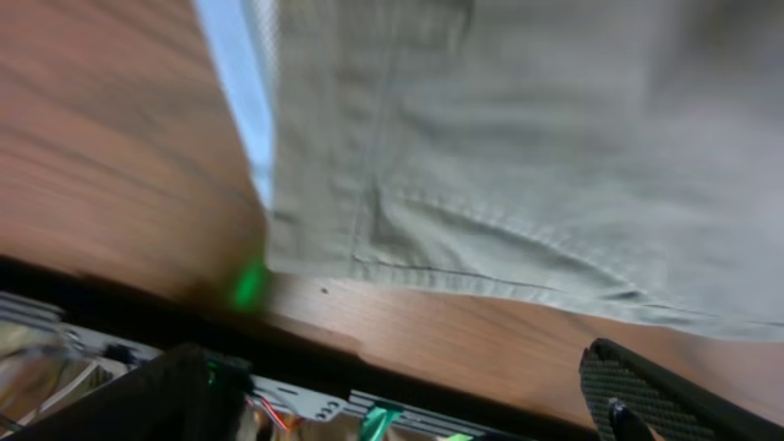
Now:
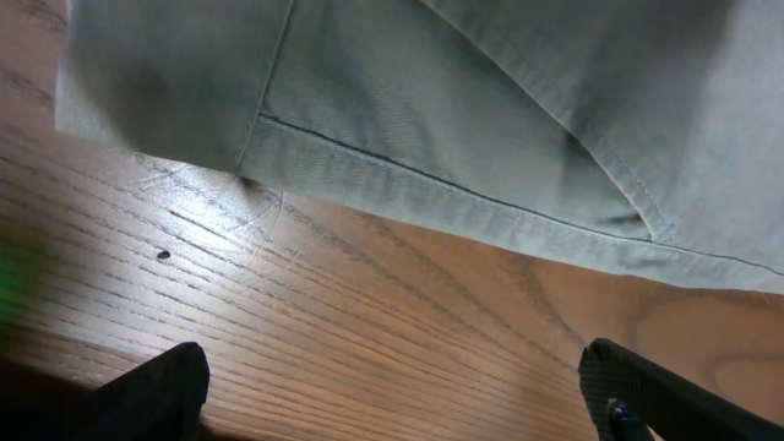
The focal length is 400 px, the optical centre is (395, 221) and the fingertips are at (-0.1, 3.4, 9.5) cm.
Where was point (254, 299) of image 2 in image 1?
[375, 310]
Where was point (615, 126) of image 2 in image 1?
[602, 248]
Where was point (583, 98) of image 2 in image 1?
[566, 236]
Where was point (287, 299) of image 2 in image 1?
[394, 312]
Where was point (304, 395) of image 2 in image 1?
[414, 354]
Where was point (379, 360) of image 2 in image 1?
[459, 344]
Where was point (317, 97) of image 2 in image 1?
[379, 251]
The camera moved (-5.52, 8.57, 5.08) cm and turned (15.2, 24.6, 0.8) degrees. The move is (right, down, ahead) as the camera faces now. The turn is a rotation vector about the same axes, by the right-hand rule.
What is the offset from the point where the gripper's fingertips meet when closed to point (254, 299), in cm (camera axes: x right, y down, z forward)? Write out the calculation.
In image 1: (375, 310)
Lens distortion: small
Corrected for the turn = (375, 310) rotated by (-15.2, -24.6, -0.8) degrees = (175, 456)
Shift in y = 456 - 299 = 157 px
Pixels from centre = 456 - 221 = 235 px
Depth = (focal length * move down - pixels from centre * move ahead) / shift = (400 * 8.57 - 235 * 5.08) / 157 = (3428 - 1193.8) / 157 = 2234.2 / 157 = 14.2 cm
Right of the camera = (x - centre x) * depth / focal length = (254 - 395) * 14.2 / 400 = -5.0 cm
Down from the camera = (y - centre y) * depth / focal length = (299 - 221) * 14.2 / 400 = 2.8 cm
From the fingertips = (right, down, depth) - fingertips = (-5.0, 2.8, 14.2) - (-0.1, 3.4, 9.5) = (-4.9, -0.6, 4.7) cm
Between the fingers? no
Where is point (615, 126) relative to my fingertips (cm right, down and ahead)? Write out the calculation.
In image 1: (602, 248)
Lens distortion: small
Corrected for the turn = (602, 248) rotated by (-15.2, -24.6, -0.8) degrees = (420, 349)
Shift in y = 349 - 126 = 223 px
Pixels from centre = 349 - 221 = 128 px
Depth = (focal length * move down - pixels from centre * move ahead) / shift = (400 * 8.57 - 128 * 5.08) / 223 = (3428 - 650.24) / 223 = 2777.76 / 223 = 12.5 cm
Right of the camera = (x - centre x) * depth / focal length = (615 - 395) * 12.5 / 400 = 6.9 cm
Down from the camera = (y - centre y) * depth / focal length = (126 - 221) * 12.5 / 400 = -3.0 cm
From the fingertips = (right, down, depth) - fingertips = (6.9, -3.0, 12.5) - (-0.1, 3.4, 9.5) = (7.0, -6.4, 3.0) cm
Between the fingers? no
